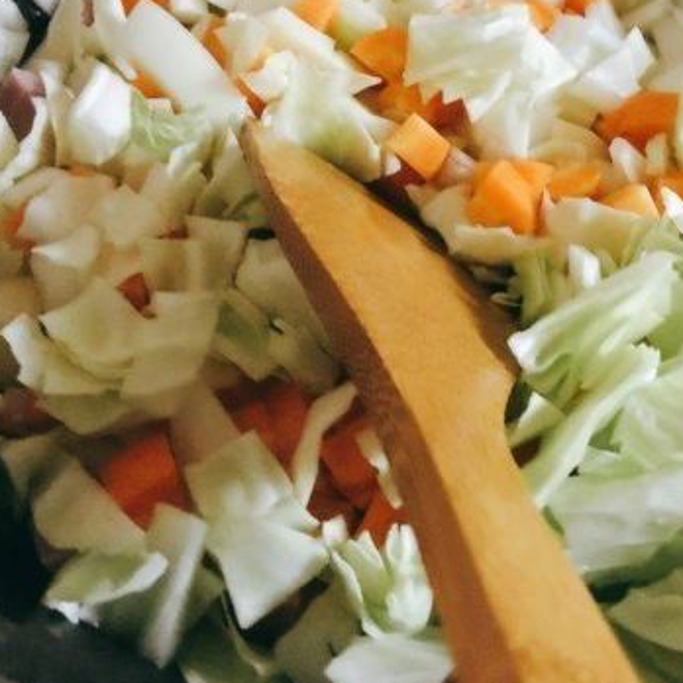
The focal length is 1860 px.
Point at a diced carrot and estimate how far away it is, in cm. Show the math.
Location: (144, 477)
Endpoints: (142, 525), (150, 430)
Span in the image = √((150 - 142)² + (525 - 430)²) = 95 px
Physical span ≈ 1.5 cm
Depth = focal length · physical span / span in the image = 1860 · 1.5 / 95 = 29.4 cm
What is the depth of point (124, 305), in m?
0.310
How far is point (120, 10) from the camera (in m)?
0.346
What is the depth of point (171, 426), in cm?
30.5
